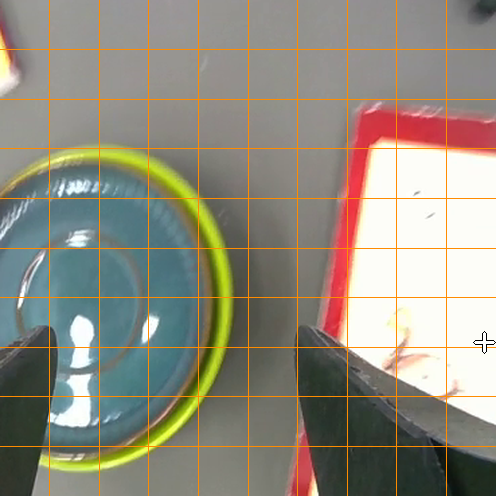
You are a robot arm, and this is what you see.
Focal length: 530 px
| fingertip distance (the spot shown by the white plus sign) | 13.6 centimeters. |
